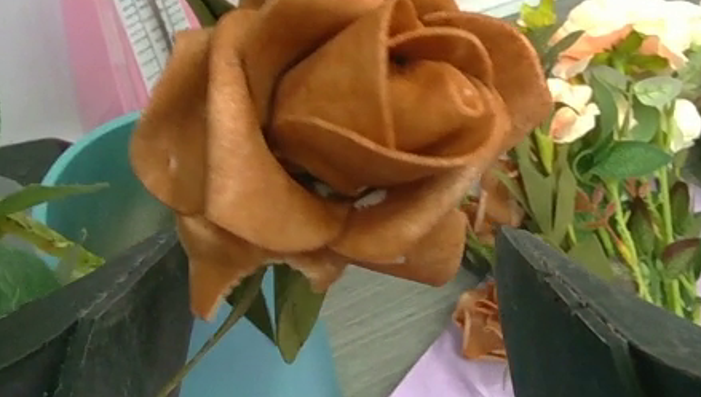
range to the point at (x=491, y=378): 38.6cm
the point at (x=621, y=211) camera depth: 38.5cm
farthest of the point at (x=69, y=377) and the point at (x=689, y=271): the point at (x=689, y=271)
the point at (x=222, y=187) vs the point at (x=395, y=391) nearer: the point at (x=222, y=187)
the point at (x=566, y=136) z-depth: 38.2cm
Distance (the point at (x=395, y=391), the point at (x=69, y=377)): 30.9cm
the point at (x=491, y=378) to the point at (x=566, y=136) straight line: 14.1cm
